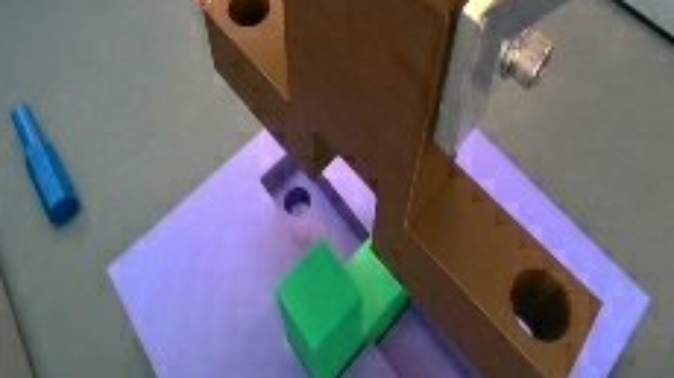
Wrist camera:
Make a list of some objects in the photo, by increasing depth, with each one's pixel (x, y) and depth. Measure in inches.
- green block: [382, 294], 10.2 in
- blue plastic peg: [57, 194], 13.6 in

